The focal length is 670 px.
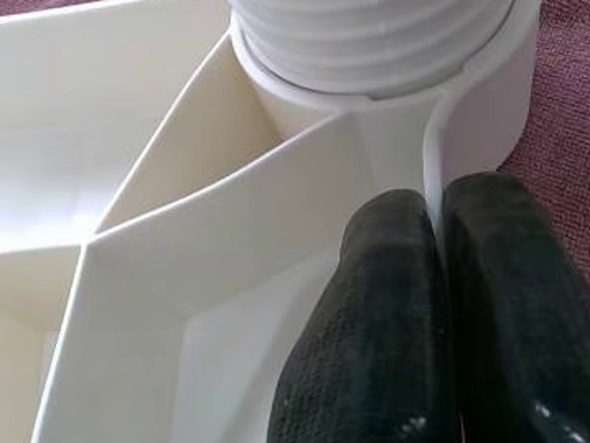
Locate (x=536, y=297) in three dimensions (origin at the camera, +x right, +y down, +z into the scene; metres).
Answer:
(0.023, 0.007, 0.061)

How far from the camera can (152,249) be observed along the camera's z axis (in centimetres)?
12.8

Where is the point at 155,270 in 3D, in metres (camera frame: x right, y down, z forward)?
(-0.026, 0.009, 0.133)

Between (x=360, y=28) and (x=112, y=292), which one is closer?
(x=360, y=28)

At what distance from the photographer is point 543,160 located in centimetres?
12.9

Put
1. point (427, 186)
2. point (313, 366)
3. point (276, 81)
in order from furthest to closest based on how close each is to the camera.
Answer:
point (276, 81) → point (427, 186) → point (313, 366)

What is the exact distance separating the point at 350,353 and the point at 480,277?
16 mm

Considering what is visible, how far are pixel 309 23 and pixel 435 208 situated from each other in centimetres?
3.3

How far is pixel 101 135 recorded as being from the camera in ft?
0.634

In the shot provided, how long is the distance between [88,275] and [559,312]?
0.090 metres

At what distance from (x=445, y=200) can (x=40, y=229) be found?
0.136 meters

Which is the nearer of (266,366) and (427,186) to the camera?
(427,186)

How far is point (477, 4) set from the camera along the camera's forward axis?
0.094 m

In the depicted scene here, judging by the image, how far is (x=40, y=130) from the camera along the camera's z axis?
20.0 cm

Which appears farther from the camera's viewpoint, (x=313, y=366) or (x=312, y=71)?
(x=312, y=71)

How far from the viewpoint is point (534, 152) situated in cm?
13.1

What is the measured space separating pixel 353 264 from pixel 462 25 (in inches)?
1.76

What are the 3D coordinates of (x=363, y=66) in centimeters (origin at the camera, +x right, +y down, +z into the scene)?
(1.1, -2.4, 10.2)

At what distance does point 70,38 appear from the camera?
0.170 m

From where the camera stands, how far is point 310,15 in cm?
9.4

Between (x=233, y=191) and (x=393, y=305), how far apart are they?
6.2 centimetres

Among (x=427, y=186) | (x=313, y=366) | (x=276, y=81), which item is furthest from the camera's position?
(x=276, y=81)

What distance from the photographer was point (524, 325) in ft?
0.194
